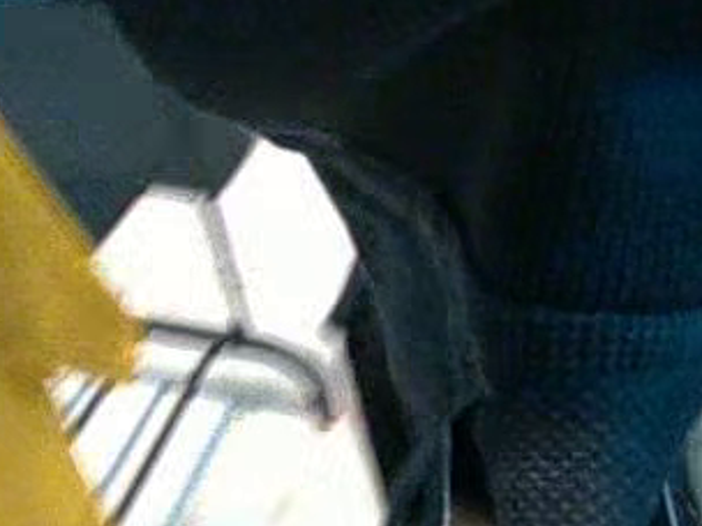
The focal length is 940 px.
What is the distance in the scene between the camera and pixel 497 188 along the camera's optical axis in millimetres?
67

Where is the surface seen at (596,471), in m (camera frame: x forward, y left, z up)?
(0.067, -0.018, -0.015)

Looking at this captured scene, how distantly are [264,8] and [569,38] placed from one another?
2.2 cm

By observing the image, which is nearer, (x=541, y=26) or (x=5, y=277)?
(x=541, y=26)

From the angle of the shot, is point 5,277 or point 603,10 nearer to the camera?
point 603,10

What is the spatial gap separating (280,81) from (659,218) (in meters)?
0.03

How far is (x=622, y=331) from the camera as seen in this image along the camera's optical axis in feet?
0.21

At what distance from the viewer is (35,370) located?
64.6 centimetres

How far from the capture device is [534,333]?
0.222ft

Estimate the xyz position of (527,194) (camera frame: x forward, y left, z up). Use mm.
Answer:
(66, -13, 5)

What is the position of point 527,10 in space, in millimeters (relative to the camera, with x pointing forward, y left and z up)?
(62, -12, 17)

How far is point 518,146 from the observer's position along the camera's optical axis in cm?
6.5

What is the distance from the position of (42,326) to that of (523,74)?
23.50 inches

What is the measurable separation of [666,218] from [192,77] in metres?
0.04

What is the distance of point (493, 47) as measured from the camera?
0.07m

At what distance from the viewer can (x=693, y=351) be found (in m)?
0.07

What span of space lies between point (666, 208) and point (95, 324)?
59.5 cm

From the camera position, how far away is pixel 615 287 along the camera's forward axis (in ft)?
0.21

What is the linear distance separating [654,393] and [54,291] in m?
0.58

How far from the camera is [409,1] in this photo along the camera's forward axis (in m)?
0.06
